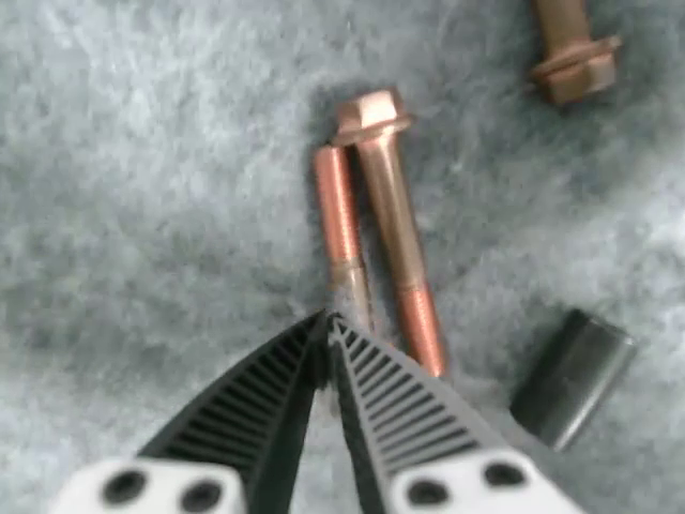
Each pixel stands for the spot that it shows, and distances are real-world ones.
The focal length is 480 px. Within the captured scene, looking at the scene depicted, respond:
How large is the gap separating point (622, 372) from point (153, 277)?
122 millimetres

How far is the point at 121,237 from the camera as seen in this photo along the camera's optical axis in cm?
12.3

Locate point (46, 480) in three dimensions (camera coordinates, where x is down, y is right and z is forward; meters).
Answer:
(0.063, -0.083, 0.135)

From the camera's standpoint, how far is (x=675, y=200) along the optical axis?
0.405ft

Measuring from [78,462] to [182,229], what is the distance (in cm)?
7.2

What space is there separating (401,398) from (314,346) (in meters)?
0.029

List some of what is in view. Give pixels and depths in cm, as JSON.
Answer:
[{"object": "bolt", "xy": [336, 208], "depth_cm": 11.9}, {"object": "table", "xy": [127, 214], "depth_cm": 12.2}, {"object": "loose sleeve", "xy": [574, 374], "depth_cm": 12.4}]

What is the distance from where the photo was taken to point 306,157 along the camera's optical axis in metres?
0.120

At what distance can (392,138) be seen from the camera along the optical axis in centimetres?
11.2

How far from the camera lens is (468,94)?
118mm

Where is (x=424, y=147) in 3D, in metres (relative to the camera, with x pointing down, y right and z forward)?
(-0.027, 0.021, 0.121)

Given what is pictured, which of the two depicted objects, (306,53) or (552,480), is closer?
(306,53)

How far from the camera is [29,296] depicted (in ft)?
0.412

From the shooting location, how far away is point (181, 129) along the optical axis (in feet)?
0.389

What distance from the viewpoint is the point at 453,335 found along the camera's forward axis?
13.0cm
